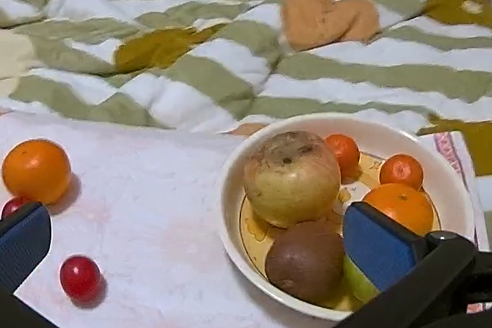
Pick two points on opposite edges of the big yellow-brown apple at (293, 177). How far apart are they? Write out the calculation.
Real size: about 7.0 cm
Edges: (244, 191), (338, 165)
Size in pixels = sqrt((338 - 244)^2 + (191 - 165)^2) = 98 px
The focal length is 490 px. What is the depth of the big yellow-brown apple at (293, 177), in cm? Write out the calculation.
Distance from the camera = focal length * real size / size in pixels = 490 * 7.0 / 98 = 35.0 cm
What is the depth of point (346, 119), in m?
0.414
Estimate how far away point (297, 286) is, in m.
0.284
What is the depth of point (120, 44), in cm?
91.4
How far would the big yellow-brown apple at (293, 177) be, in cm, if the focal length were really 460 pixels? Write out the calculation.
Distance from the camera = focal length * real size / size in pixels = 460 * 7.0 / 98 = 32.9 cm
